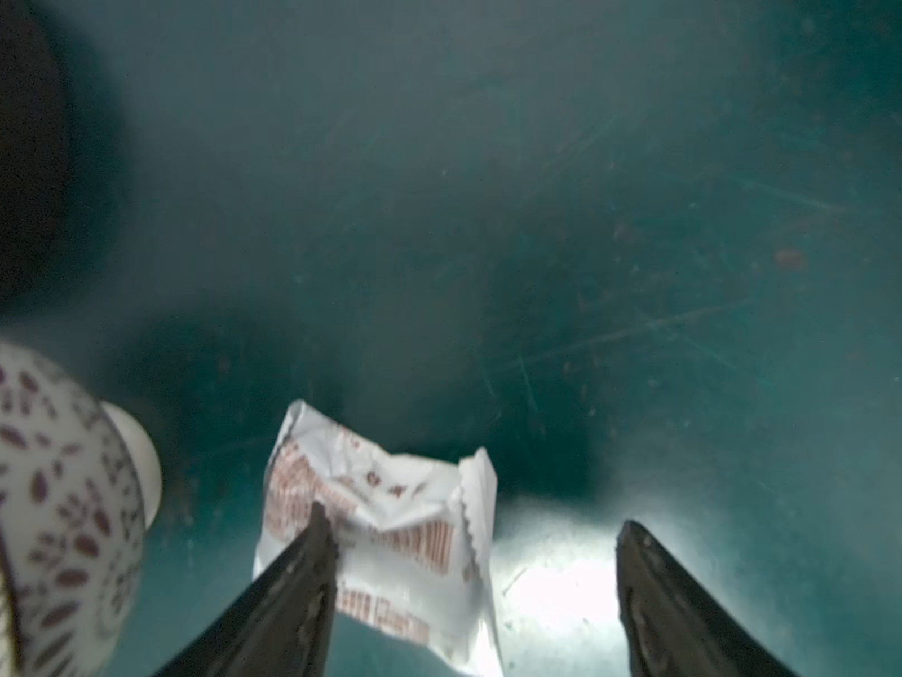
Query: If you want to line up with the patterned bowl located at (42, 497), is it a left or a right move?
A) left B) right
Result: A)
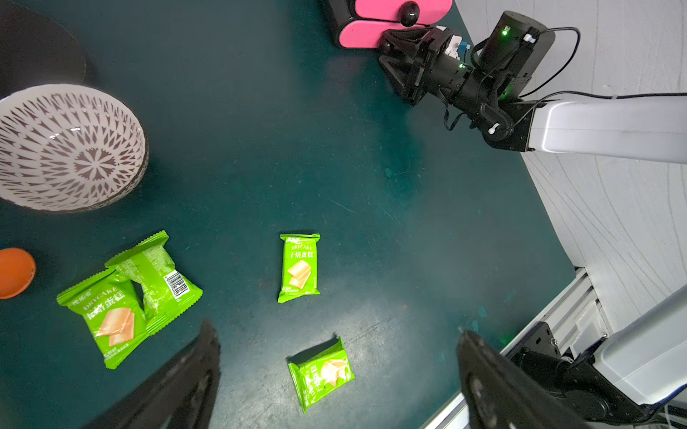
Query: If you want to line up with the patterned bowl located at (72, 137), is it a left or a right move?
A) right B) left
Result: B)
